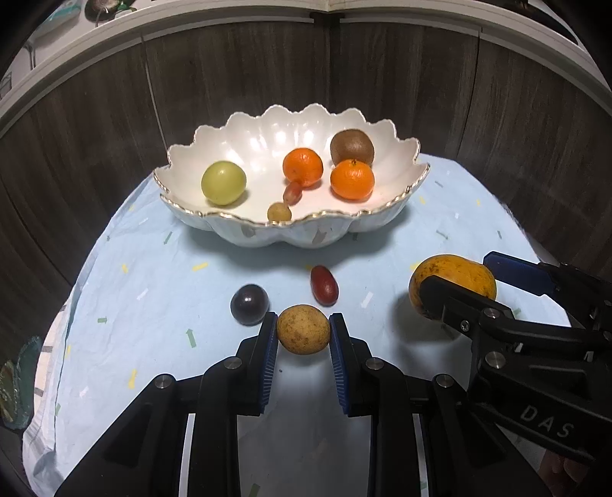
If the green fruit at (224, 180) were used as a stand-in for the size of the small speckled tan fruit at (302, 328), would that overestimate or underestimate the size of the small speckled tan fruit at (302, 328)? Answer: overestimate
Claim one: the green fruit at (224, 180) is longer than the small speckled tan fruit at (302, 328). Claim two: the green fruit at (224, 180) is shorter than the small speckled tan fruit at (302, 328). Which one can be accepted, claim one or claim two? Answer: claim one
